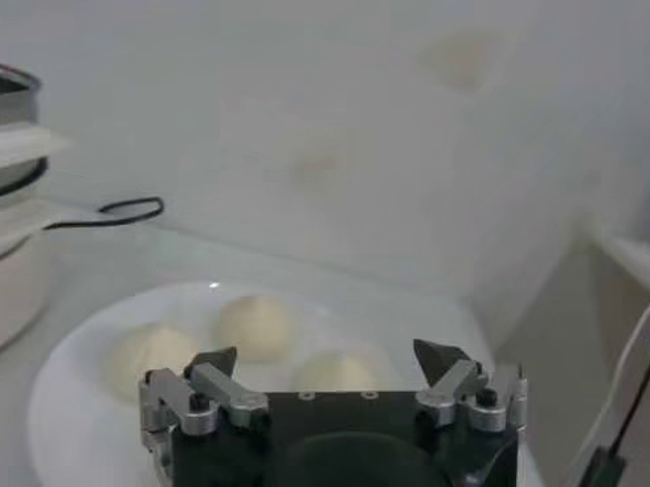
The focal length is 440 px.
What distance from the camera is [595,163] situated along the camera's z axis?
22.88 inches

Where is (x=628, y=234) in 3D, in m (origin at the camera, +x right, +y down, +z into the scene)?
(0.416, -0.012, 0.612)

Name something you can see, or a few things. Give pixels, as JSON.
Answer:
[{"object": "black cord", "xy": [118, 221]}]

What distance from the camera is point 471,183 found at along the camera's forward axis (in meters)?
0.601

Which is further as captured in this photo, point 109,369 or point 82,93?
point 82,93

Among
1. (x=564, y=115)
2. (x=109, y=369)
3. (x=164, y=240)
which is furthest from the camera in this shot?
(x=164, y=240)

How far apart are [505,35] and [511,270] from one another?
0.314m

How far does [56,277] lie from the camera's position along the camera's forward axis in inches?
19.68

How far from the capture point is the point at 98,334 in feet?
1.342

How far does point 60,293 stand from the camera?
1.568 ft

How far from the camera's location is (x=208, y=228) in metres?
0.650

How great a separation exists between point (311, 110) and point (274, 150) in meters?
0.073

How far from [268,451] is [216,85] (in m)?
0.540

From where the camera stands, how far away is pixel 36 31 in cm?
57.8

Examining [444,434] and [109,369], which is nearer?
[444,434]

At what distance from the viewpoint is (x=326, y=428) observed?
0.145 m

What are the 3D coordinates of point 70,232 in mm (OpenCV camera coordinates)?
(-358, -16, 597)

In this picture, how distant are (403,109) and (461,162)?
106mm
